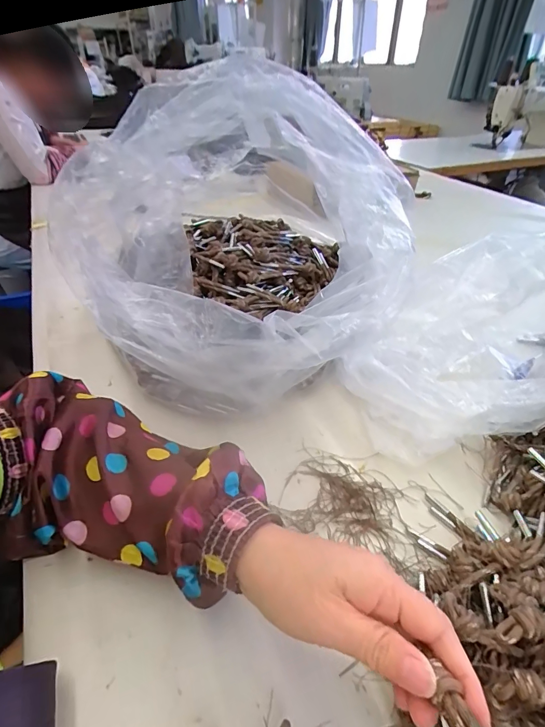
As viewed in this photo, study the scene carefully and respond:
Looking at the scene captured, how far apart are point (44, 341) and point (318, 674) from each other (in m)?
0.53

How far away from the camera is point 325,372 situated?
18.34 inches

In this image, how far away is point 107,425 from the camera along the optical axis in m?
0.30

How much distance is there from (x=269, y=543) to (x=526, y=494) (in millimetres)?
254

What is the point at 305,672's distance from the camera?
254 mm

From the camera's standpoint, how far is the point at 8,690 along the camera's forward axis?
0.20m

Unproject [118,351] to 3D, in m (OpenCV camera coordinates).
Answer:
(-0.199, -0.015, 0.497)

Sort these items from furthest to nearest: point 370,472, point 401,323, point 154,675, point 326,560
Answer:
point 401,323 → point 370,472 → point 154,675 → point 326,560

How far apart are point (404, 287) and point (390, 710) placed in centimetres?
30.4

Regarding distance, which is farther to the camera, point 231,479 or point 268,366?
point 268,366

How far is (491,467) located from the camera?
0.37 meters

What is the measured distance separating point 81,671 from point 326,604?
0.596 feet

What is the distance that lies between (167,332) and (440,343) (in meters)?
0.34

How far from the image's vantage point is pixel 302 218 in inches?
22.87

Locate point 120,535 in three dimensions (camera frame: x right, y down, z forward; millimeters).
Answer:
(-108, 122, 274)

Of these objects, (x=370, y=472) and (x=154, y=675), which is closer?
(x=154, y=675)

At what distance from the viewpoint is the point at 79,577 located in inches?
11.77

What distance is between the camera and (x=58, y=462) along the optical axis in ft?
0.92

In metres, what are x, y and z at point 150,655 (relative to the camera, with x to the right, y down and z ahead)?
(-0.083, 0.198, 0.260)

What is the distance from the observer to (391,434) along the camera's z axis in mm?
404

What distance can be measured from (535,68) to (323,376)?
83.48 inches

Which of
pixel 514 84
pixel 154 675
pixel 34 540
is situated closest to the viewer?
pixel 154 675
